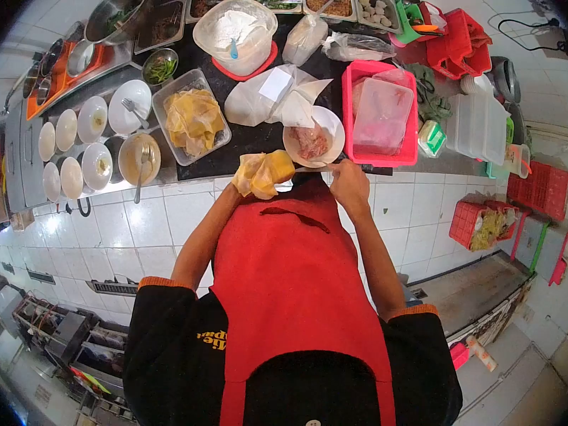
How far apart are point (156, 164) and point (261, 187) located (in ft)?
1.104

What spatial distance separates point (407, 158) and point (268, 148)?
1.374 ft

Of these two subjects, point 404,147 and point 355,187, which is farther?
point 404,147

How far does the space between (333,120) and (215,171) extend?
0.374m

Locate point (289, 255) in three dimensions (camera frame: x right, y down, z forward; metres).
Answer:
(0.008, 0.068, 0.348)

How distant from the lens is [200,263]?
17.47 inches

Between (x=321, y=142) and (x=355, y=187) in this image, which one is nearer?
(x=355, y=187)

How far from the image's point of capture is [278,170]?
58.3cm

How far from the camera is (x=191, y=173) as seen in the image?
23.97 inches

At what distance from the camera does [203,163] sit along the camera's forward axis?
23.76 inches

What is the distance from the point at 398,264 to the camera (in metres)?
1.856

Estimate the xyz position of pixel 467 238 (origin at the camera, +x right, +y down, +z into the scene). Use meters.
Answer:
(1.825, 0.240, 1.594)

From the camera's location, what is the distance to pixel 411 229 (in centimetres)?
179.2

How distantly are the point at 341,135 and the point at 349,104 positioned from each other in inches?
4.01

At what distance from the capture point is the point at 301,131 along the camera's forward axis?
56.3 centimetres

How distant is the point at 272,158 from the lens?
578 millimetres

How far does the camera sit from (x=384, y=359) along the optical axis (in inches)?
7.79

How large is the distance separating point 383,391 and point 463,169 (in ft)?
2.999

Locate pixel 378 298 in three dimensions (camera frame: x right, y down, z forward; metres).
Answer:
(0.211, 0.191, 0.429)

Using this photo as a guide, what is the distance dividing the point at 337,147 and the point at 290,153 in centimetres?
13.5
